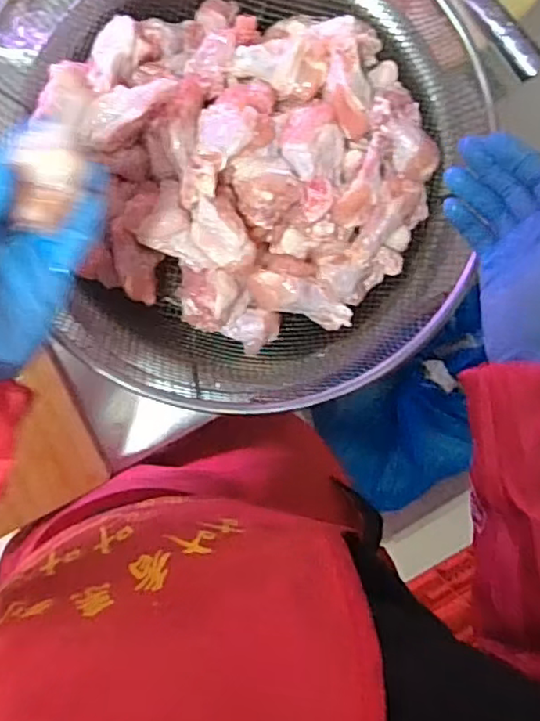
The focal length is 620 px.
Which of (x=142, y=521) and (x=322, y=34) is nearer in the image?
(x=142, y=521)

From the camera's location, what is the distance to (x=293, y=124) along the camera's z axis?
1.647 ft

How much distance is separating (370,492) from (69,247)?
37.71 inches

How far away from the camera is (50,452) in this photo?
633mm

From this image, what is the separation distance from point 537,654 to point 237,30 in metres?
0.495

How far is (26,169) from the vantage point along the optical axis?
32.7 centimetres

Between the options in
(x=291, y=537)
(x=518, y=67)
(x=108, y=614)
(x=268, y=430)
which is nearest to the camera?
(x=108, y=614)

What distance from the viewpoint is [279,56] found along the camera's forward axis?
505 mm

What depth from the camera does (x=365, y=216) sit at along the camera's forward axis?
51.6 cm

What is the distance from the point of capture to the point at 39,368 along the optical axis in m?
0.600

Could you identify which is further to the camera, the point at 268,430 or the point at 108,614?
the point at 268,430

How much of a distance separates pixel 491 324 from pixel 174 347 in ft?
0.853

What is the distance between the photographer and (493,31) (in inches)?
23.75

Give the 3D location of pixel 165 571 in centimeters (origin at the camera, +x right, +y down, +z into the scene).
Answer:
(-5.9, 11.6, 35.9)

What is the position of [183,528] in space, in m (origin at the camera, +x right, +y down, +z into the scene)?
(-0.054, 0.103, 0.397)

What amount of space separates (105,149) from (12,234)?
0.547ft

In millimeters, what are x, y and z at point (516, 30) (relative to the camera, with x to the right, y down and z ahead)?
(245, -328, 601)

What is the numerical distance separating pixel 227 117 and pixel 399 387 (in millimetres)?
789

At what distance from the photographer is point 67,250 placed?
367mm

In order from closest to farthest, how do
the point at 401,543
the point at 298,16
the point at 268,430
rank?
the point at 298,16 → the point at 268,430 → the point at 401,543

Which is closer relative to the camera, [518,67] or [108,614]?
[108,614]

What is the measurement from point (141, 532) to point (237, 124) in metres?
0.310

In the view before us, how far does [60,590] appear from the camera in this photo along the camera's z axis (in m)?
0.362
